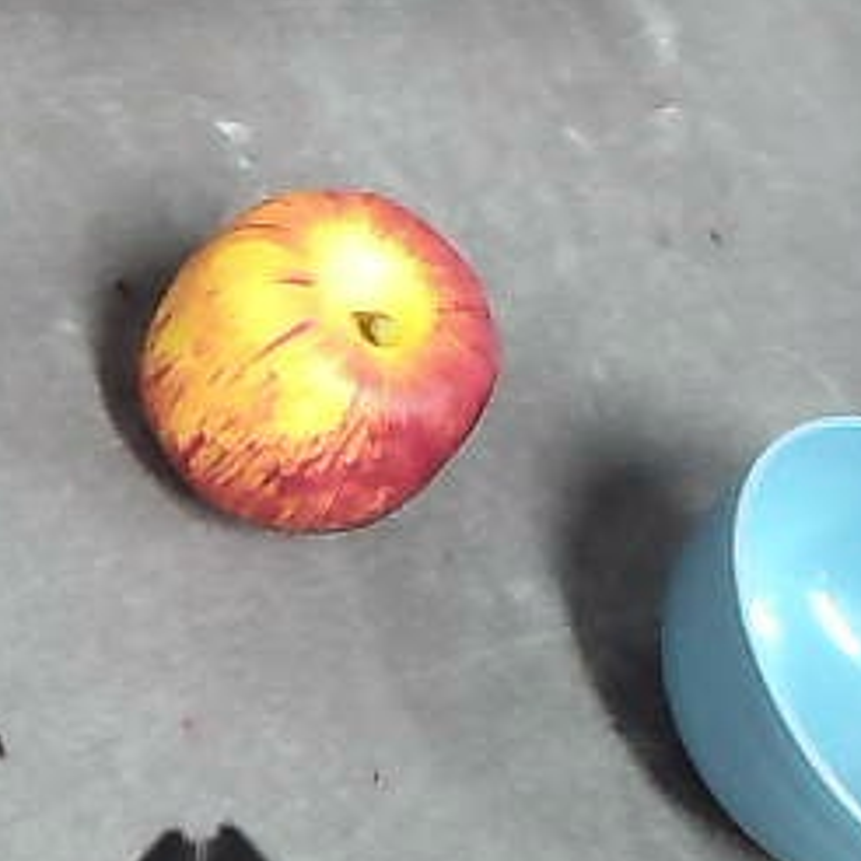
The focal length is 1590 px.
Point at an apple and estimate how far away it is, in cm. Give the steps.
Position in the image: (323, 344)
Endpoints: (192, 486), (439, 239)
Apparent size = sqrt((439 - 192)^2 + (486 - 239)^2) = 349 px
Physical size: about 7.7 cm
Distance = focal length * physical size / apparent size = 1590 * 7.7 / 349 = 35.1 cm
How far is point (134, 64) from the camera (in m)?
0.430
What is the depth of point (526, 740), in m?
0.383
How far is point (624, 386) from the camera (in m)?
0.459
